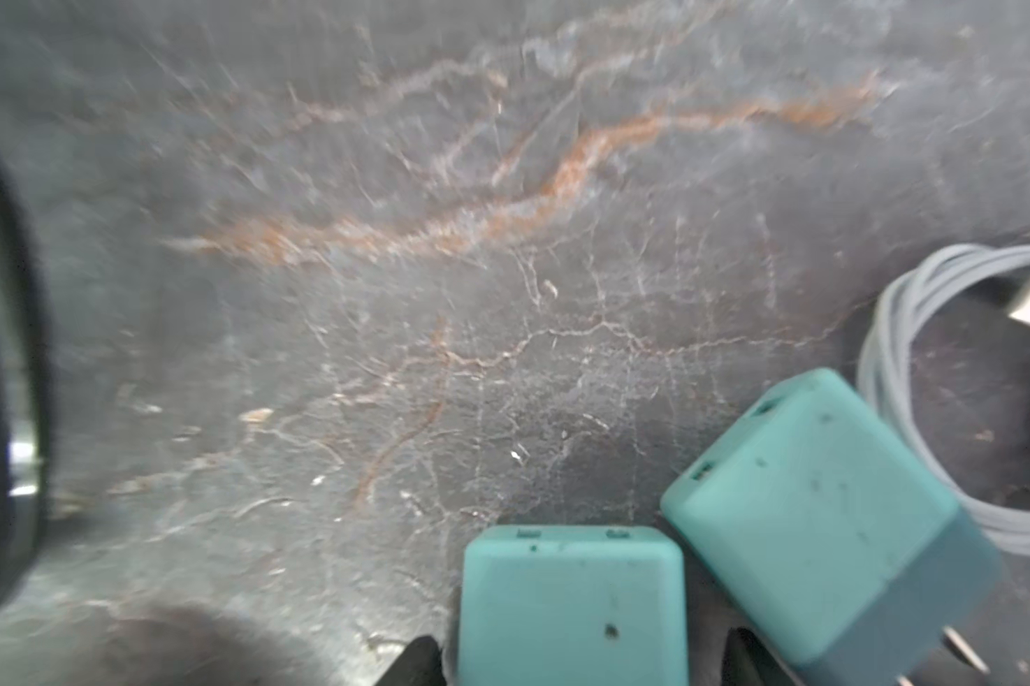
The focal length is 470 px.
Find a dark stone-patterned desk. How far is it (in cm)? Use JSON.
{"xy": [424, 290], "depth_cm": 11.2}
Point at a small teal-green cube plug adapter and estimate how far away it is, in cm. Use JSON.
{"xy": [569, 608], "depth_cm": 8.2}
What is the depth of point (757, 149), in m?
0.12
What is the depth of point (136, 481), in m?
0.11
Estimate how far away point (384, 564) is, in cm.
10.7
